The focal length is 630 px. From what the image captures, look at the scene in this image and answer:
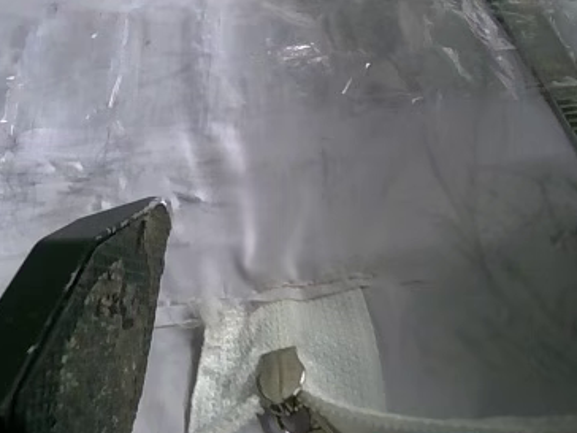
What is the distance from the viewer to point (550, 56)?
12.6 cm

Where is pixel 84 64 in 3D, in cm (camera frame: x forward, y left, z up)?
(12.8, 4.2, 3.1)

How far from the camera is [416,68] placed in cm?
12.5

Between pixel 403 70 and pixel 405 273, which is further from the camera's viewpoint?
pixel 403 70

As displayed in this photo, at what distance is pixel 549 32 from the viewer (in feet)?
0.431

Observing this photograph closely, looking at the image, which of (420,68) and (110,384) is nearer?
(110,384)

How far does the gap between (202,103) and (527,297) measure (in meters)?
0.068

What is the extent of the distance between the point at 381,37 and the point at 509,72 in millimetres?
28

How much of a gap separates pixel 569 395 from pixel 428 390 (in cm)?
1.9

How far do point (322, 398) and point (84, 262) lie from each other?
0.119ft

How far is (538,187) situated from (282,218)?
4.4cm

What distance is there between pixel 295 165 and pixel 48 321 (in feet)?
0.187

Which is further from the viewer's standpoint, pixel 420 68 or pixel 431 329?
pixel 420 68

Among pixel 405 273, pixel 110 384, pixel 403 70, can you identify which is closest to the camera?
pixel 110 384

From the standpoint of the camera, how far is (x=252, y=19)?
0.448 ft

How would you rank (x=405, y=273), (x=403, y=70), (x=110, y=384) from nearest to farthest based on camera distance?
(x=110, y=384) < (x=405, y=273) < (x=403, y=70)

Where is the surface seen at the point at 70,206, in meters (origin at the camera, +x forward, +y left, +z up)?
(0.107, 0.036, 0.002)

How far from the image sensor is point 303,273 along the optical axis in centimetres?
9.9

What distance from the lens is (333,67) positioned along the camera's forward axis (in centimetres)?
12.6

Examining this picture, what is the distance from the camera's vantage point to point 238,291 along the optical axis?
9.7cm

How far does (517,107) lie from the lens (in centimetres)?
11.7

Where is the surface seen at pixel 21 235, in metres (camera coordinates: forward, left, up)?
(0.104, 0.043, -0.003)

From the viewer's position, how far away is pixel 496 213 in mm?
103
